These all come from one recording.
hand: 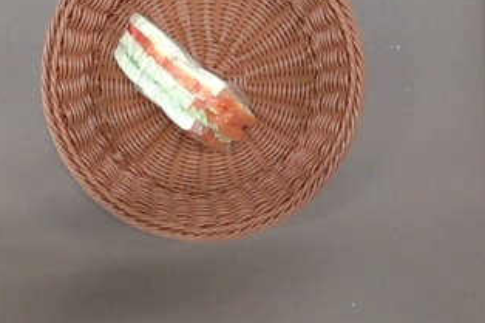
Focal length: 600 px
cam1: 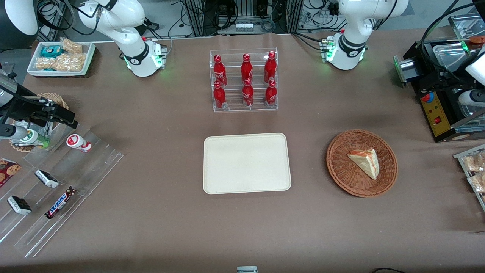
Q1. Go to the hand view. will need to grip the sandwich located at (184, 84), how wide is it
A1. 4.8 centimeters.

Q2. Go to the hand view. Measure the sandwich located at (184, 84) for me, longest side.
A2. 14.8 centimeters.

